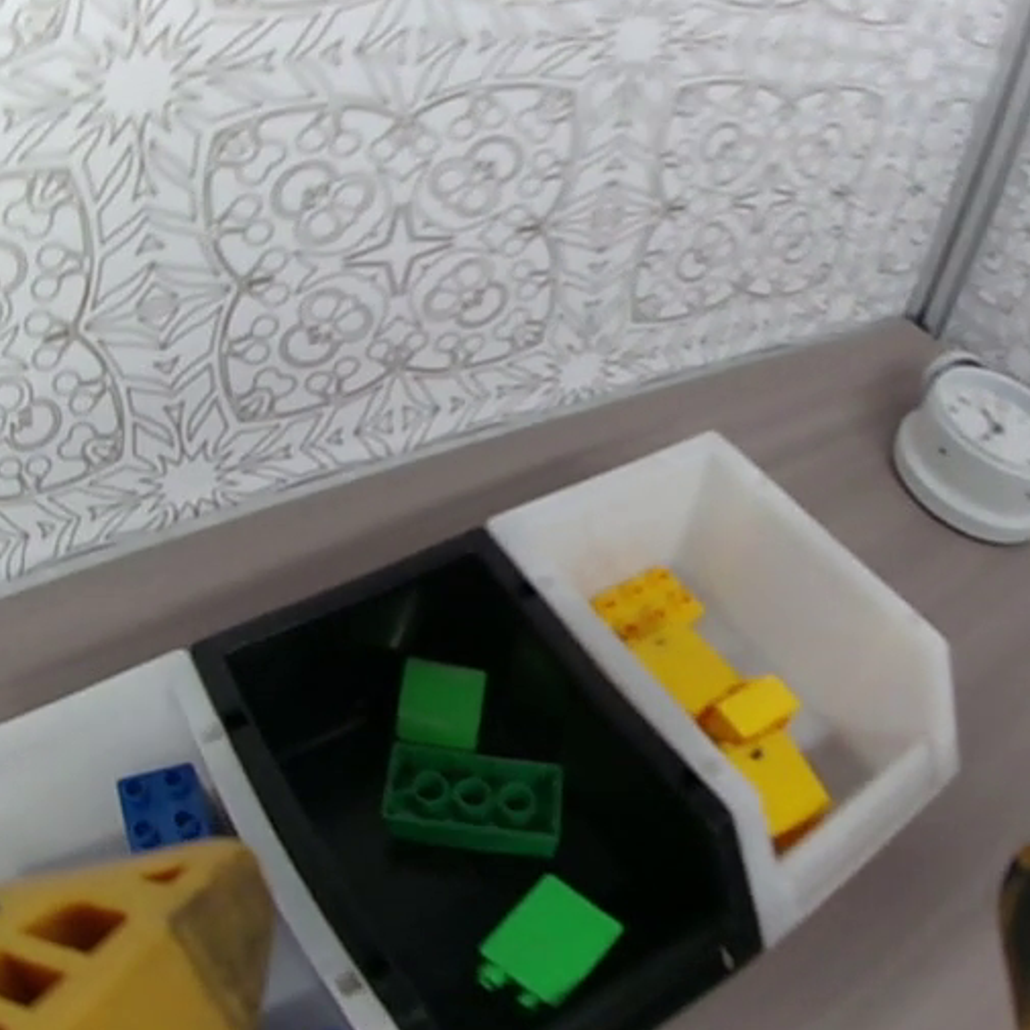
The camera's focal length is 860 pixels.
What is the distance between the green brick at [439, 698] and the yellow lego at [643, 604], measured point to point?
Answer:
~4.4 inches
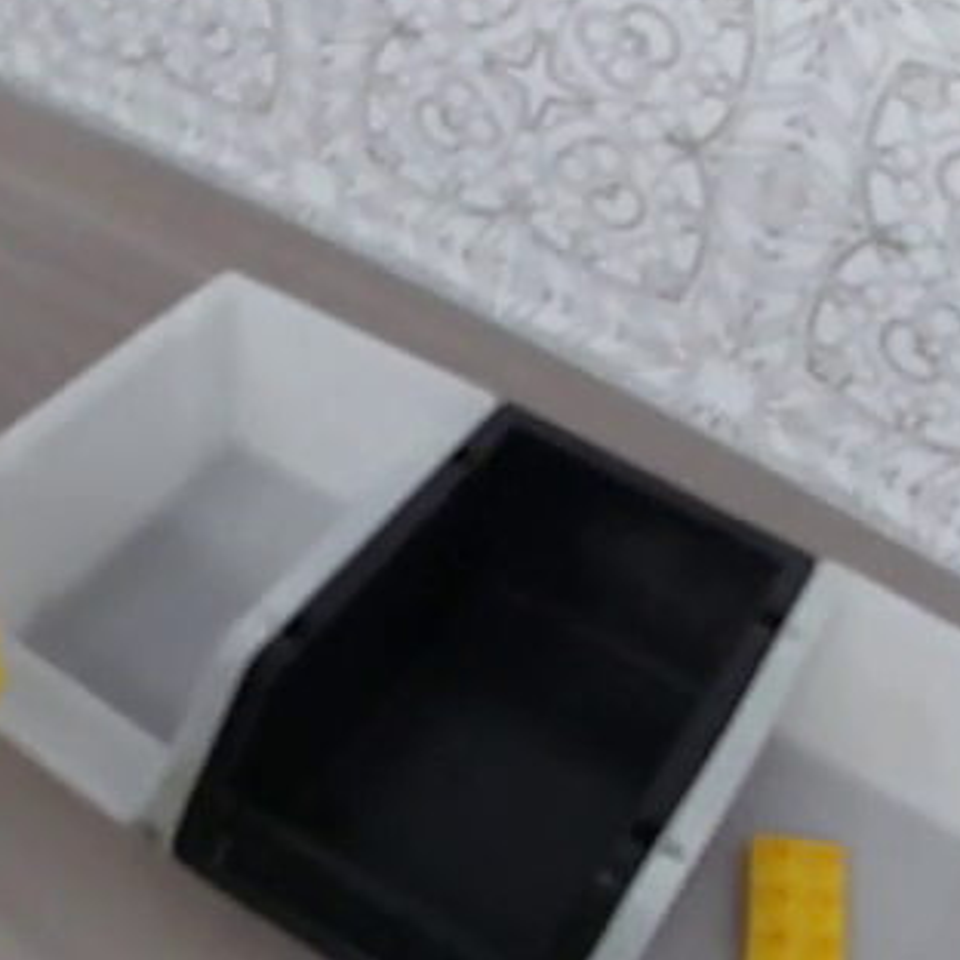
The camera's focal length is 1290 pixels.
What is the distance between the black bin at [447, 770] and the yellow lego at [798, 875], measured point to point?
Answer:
~4.8 inches
